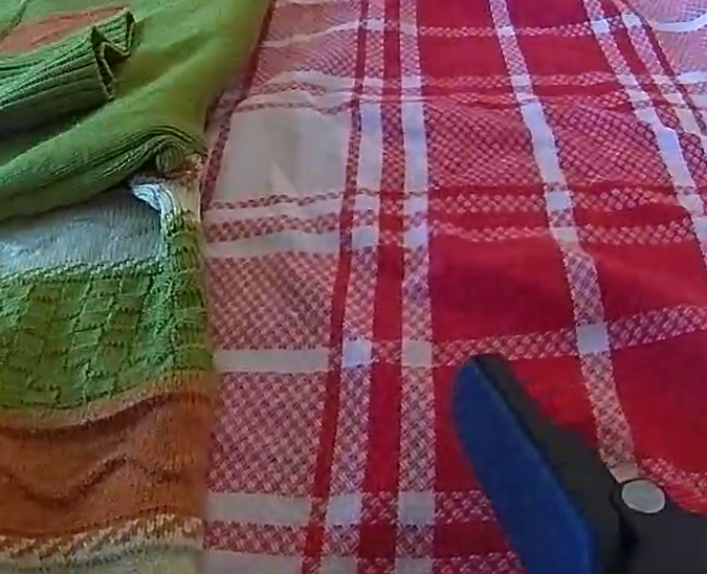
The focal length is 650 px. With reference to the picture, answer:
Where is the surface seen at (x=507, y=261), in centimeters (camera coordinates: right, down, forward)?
(3.8, -0.5, 15.6)

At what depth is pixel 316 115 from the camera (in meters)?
0.214

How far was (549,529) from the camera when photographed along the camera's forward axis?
0.081 meters

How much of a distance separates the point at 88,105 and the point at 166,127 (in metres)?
0.049

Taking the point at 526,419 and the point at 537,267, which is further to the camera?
the point at 537,267

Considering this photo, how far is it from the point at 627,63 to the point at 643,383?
14.0 centimetres

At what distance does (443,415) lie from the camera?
0.132 metres

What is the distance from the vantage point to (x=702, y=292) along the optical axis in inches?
5.49

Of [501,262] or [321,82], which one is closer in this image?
[501,262]

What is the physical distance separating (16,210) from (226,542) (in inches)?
5.06

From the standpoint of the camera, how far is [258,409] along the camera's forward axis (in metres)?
0.139

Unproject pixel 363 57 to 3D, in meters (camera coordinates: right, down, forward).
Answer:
(0.006, -0.088, 0.239)

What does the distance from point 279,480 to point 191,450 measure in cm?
1.9

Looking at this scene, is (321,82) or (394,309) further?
(321,82)

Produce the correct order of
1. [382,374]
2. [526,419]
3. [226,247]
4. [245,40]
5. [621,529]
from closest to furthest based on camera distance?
1. [621,529]
2. [526,419]
3. [382,374]
4. [226,247]
5. [245,40]

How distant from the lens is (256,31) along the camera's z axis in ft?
0.810

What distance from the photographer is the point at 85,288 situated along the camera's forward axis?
16.3cm

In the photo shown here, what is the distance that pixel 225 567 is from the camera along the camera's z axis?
11.5 centimetres

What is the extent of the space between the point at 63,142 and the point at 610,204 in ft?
0.550

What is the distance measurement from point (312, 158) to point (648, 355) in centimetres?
11.7

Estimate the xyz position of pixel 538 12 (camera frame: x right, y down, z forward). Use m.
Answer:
(0.082, -0.109, 0.244)

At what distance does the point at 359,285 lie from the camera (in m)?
0.160

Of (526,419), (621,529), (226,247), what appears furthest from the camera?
(226,247)
